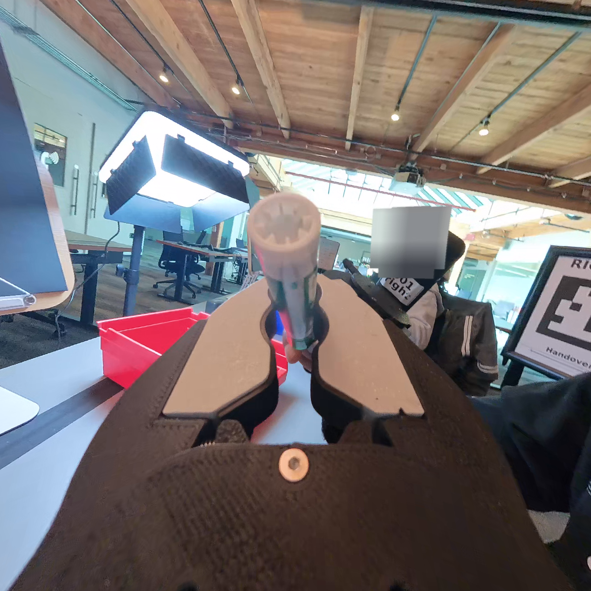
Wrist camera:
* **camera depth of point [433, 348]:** 1.031 metres
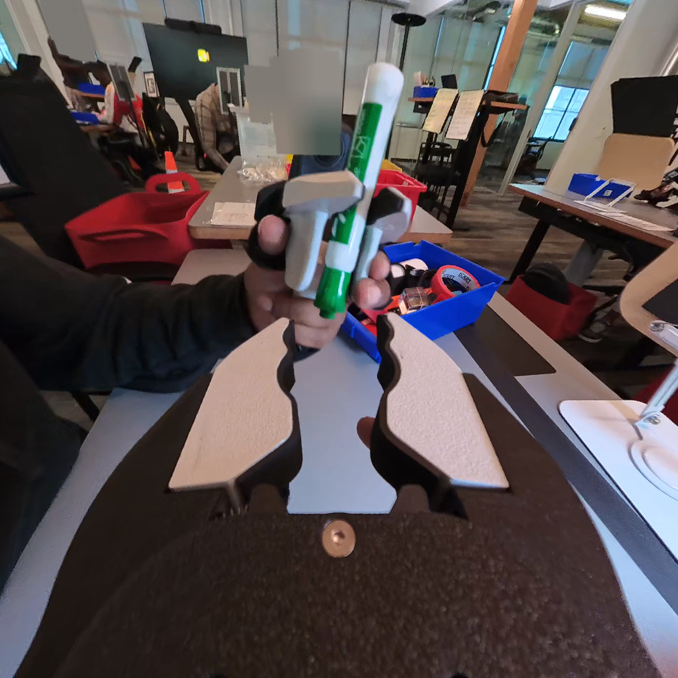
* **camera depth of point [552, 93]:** 4.326 metres
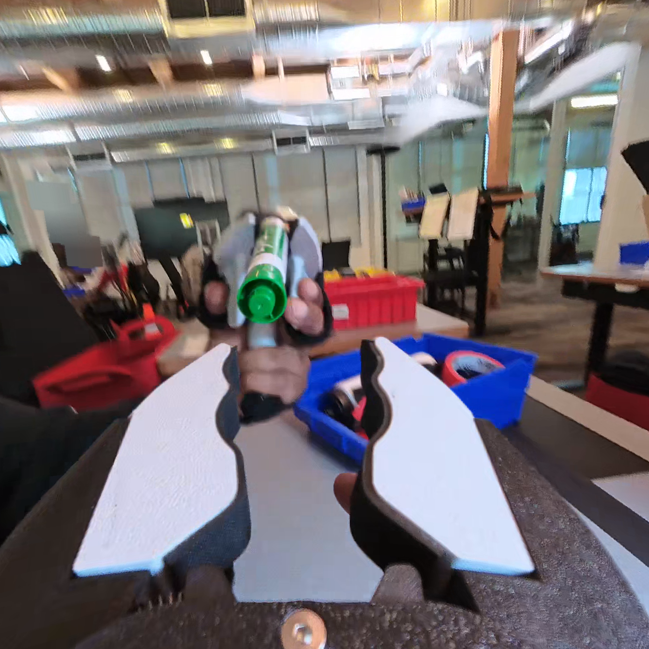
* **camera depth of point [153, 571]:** 0.055 metres
